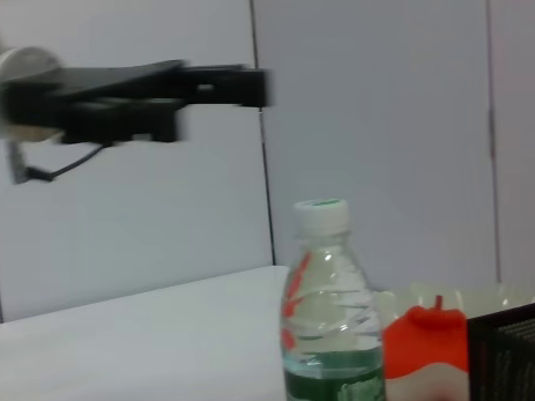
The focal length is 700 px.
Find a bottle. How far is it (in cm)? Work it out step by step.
Position in the image: (326, 354)
Edges: (281, 344), (381, 338)
Apparent span = √((381 − 281)² + (344 − 338)²) = 100 px
Physical span ≈ 5.9 cm
Distance from the camera = focal length × physical span ÷ apparent span = 700 × 5.9 ÷ 100 = 41.3 cm
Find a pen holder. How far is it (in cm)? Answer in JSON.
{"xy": [518, 387], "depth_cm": 35.8}
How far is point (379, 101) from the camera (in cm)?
79.8
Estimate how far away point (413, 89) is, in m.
0.75
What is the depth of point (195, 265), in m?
1.01
